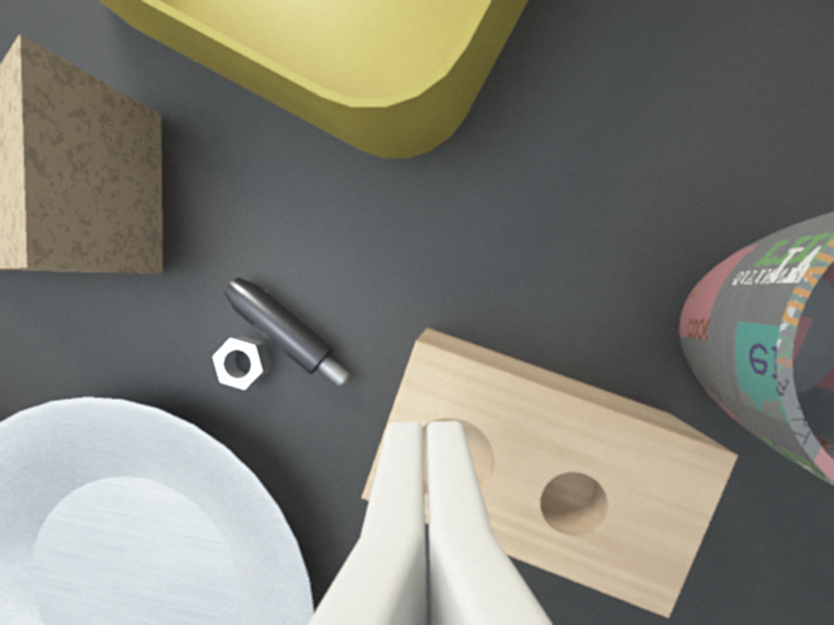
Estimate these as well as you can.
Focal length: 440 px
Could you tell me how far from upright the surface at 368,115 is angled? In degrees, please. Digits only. 0
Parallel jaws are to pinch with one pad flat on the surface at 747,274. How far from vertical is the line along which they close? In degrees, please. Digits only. 85
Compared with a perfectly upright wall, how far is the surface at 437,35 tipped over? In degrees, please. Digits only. 90
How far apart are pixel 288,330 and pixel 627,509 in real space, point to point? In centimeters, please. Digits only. 11.4
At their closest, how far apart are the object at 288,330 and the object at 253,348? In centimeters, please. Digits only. 0.4
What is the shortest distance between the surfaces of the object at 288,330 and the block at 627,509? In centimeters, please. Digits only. 2.0
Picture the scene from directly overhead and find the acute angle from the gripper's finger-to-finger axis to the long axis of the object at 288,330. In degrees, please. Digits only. 41
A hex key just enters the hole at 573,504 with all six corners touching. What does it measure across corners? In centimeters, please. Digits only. 1.7
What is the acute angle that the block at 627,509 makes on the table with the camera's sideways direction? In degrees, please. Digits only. 19
